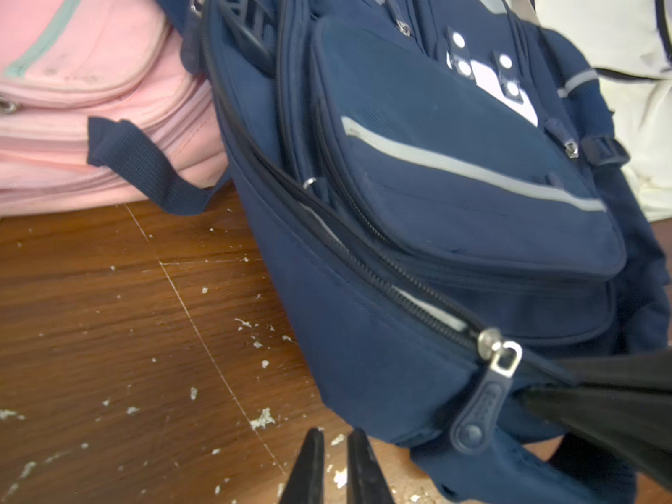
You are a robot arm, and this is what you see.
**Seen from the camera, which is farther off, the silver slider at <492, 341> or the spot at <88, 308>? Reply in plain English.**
The spot at <88, 308> is more distant.

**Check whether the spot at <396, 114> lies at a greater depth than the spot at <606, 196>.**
nope

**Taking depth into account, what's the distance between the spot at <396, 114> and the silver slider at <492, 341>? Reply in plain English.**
Approximately 4.5 inches.

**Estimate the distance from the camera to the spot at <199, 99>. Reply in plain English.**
Maybe 7.1 inches.

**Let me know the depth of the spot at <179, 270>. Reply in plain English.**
Depth: 7.3 inches.

